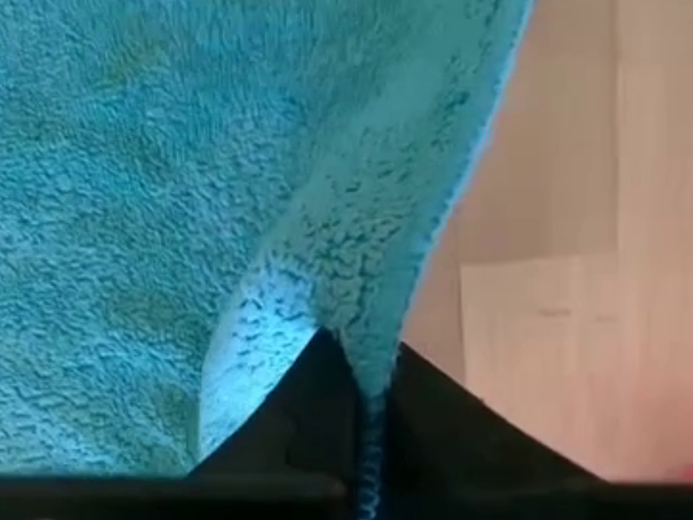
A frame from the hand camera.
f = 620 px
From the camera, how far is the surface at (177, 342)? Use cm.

19.7 cm

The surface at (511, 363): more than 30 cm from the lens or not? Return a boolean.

false

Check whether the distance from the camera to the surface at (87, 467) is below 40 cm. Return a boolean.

true

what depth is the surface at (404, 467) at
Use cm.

7.2 cm

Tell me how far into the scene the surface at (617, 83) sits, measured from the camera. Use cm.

18.6 cm

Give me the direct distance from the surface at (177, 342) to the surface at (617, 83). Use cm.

15.3 cm

